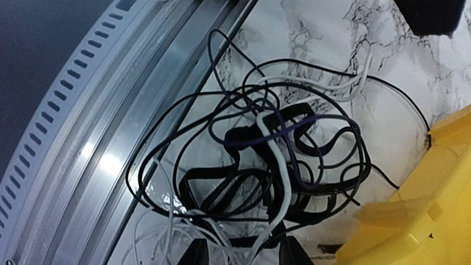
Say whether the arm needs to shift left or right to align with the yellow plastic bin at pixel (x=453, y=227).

right

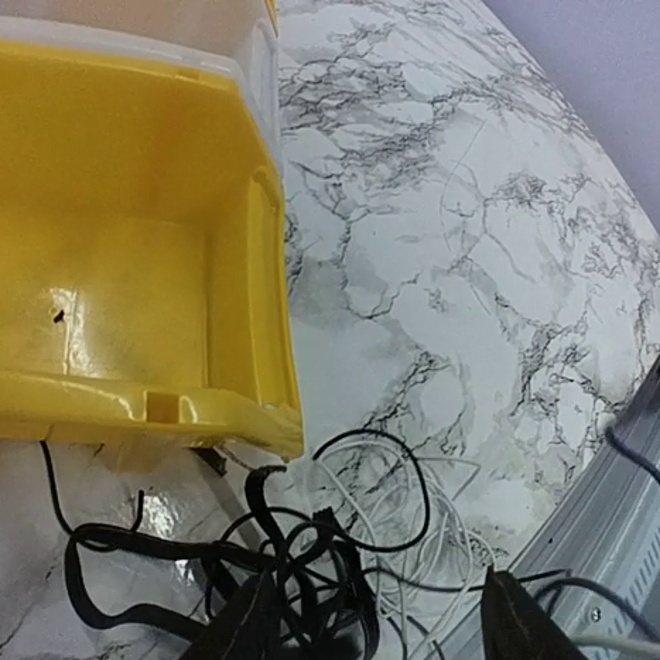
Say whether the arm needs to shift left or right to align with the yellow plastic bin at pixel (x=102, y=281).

left

